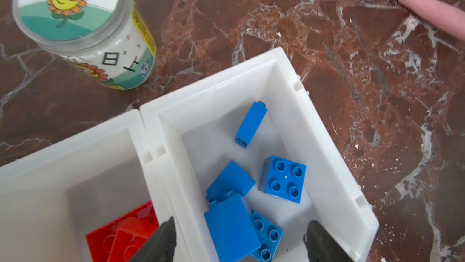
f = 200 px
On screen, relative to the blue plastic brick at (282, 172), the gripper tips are lower.
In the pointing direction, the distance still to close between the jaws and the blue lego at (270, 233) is 5.5 cm.
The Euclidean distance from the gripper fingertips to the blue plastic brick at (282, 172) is 9.1 cm.
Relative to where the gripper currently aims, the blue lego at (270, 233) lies 2.7 cm right and 8.1 cm down.
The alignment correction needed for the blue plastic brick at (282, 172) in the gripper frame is 3.7 cm right and 3.3 cm down.
